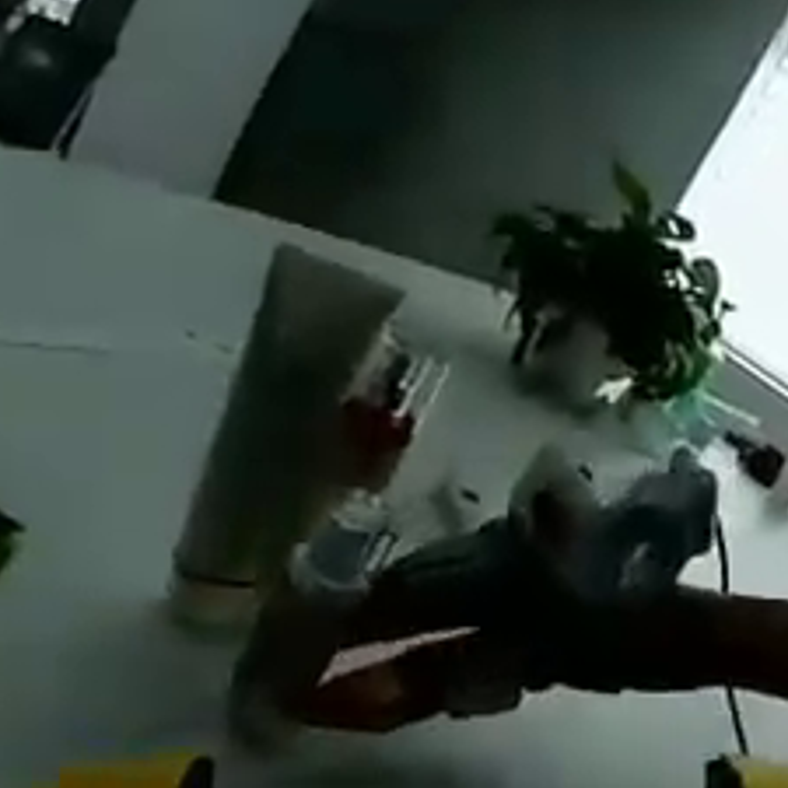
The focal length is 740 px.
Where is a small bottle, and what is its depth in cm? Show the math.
Position in the image: (299, 625)
Edges: (268, 596), (346, 635)
Apparent size = √((346 − 268)² + (635 − 596)²) = 87 px
True size ≈ 3.3 cm
Distance = focal length × true size ÷ apparent size = 740 × 3.3 ÷ 87 = 28.1 cm
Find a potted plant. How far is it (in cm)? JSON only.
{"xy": [611, 292], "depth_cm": 107.2}
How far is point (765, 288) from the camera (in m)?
2.439
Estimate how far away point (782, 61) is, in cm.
235.9
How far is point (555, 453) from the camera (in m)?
0.312
